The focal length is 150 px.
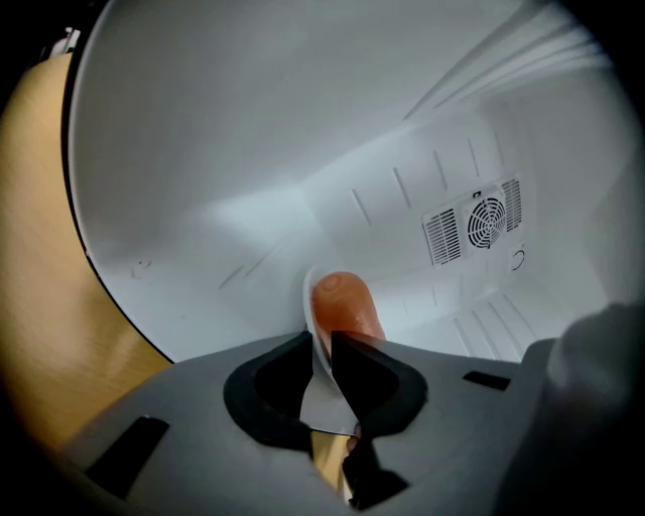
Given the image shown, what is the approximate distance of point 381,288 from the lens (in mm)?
256

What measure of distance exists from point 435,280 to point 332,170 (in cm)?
24.6

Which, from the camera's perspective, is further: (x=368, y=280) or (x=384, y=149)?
(x=368, y=280)

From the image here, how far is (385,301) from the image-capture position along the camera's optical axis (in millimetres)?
268

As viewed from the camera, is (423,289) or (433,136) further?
(423,289)

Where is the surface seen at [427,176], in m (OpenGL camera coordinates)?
(0.136, 0.105, -0.162)

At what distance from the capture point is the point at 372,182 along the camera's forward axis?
0.180 metres

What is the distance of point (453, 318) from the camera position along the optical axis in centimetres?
24.0

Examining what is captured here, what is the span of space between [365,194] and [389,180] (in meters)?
0.036

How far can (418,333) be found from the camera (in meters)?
0.263

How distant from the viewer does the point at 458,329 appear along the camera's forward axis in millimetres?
219

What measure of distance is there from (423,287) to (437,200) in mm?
152

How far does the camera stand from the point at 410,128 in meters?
0.137

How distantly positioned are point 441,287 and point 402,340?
13.3cm

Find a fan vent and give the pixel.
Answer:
(486, 217)

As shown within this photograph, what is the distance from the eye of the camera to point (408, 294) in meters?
0.253

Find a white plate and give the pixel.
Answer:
(320, 398)

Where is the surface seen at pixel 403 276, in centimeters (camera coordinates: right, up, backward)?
(13.5, -3.3, -23.8)

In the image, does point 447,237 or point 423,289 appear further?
point 423,289
